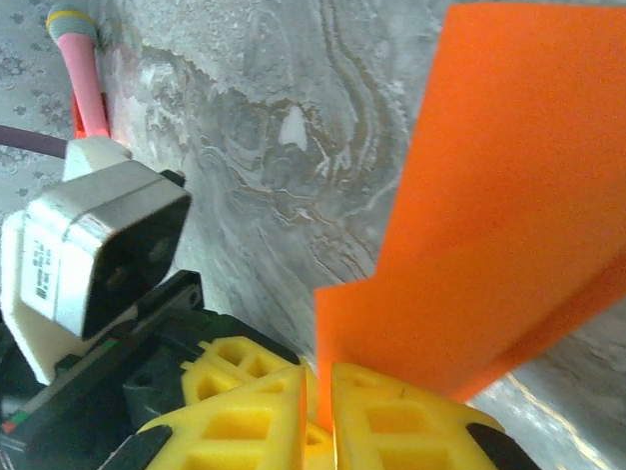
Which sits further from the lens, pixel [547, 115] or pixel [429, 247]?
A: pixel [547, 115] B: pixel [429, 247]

B

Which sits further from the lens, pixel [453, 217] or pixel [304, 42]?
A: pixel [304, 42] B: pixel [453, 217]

A

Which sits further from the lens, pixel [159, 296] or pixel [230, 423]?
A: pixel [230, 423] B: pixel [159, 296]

B

